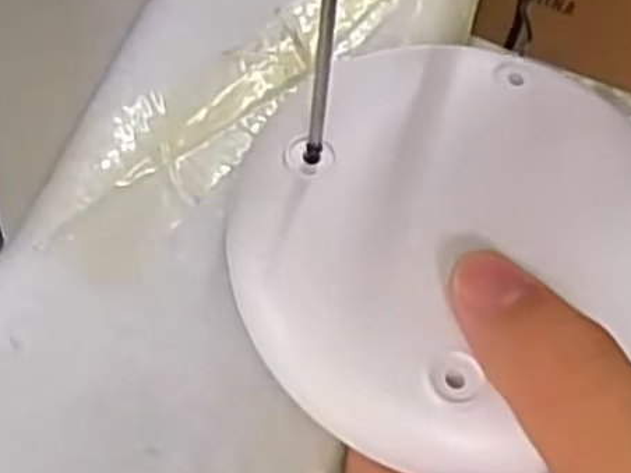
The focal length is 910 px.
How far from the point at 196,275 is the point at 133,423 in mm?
37

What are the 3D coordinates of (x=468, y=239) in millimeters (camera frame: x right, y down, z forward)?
(32, 1, 195)

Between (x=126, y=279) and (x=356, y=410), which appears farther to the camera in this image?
(x=126, y=279)

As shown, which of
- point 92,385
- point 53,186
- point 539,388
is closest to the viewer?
point 539,388

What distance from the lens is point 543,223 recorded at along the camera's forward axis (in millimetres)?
201

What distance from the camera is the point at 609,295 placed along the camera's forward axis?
0.196 m

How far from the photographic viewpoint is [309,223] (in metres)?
0.191

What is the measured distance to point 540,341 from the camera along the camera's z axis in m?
0.170

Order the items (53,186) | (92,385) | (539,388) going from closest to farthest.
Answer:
(539,388), (92,385), (53,186)

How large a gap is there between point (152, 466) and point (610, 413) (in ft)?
0.289

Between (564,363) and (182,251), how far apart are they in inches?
3.52

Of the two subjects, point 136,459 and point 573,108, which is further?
point 573,108

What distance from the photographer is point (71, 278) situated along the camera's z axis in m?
0.203

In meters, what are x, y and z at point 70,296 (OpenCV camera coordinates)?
(-0.053, 0.013, 0.201)

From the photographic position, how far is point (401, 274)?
7.34 inches

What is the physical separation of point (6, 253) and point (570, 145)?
0.132 meters

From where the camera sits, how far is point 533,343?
171mm

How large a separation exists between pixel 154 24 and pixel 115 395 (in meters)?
0.104

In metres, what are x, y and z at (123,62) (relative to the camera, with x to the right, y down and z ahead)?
(-0.050, -0.045, 0.235)

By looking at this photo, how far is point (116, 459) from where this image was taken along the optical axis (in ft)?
0.605

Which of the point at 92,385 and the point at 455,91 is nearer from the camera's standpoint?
the point at 92,385

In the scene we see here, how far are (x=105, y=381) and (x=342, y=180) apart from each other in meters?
0.066

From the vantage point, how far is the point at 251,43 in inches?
9.61
